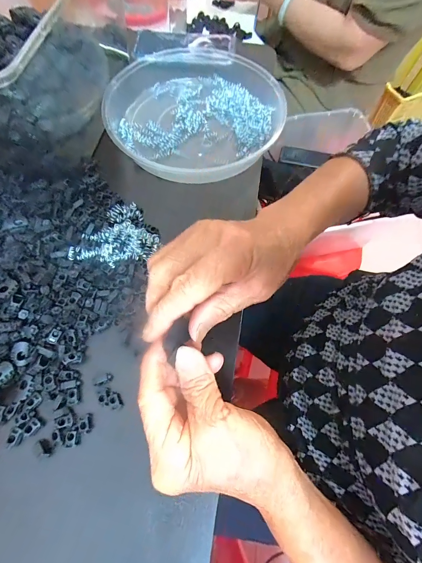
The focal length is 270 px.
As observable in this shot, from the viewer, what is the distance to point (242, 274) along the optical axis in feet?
0.577

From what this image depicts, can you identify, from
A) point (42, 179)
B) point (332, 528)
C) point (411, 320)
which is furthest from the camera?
point (42, 179)

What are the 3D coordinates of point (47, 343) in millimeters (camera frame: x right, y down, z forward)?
(-152, 58, 254)

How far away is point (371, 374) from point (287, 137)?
57.8 cm

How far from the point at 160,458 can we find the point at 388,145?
328 mm

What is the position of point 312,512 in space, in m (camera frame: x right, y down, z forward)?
(0.065, 0.147, 0.173)

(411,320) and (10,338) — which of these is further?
(10,338)

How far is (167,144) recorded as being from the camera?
367 millimetres

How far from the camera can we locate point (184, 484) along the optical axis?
151 mm

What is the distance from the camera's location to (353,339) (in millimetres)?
279

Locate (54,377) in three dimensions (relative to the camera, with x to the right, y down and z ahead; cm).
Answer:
(-14.1, 8.6, 24.5)

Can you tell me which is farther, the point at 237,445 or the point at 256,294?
the point at 256,294

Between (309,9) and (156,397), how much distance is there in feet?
2.625

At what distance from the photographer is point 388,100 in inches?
47.58

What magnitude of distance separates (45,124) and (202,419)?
306 mm

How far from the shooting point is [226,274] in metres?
0.169

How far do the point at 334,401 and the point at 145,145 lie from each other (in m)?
0.386

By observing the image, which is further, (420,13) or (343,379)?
(420,13)

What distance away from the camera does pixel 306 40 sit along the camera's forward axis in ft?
2.014

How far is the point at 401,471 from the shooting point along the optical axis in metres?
0.186

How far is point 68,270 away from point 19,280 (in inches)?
1.69

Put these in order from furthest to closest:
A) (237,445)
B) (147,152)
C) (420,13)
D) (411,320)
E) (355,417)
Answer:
(420,13) → (147,152) → (355,417) → (411,320) → (237,445)

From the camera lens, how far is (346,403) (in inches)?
10.29
